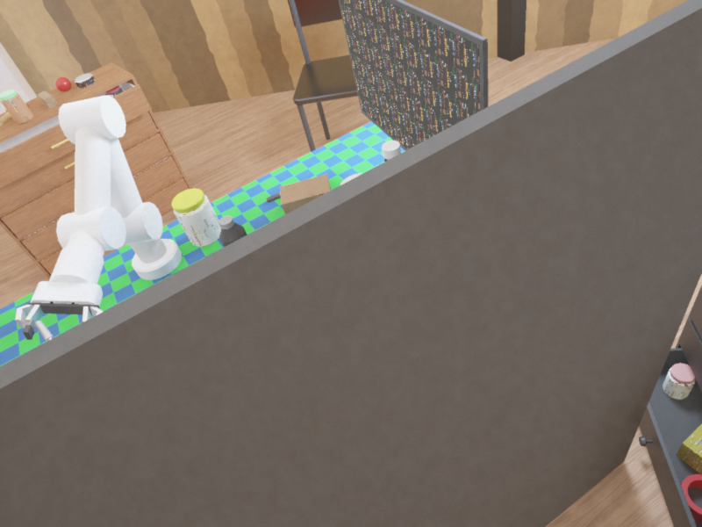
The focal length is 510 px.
Checking the surface at (206,421) against the jar @ (196,217), the one with less depth is the surface at (206,421).
From the lens, the surface at (419,140) is about one hundred three centimetres away.
Of the surface at (362,57) and the surface at (412,58), the one in front from the camera's view is the surface at (412,58).
The estimated depth of the surface at (116,137) from the camera is one hundred four centimetres.
Straight-line distance, the surface at (412,58) to the jar @ (196,217): sixty centimetres.
The camera is separated from the surface at (92,234) by ninety-six centimetres.
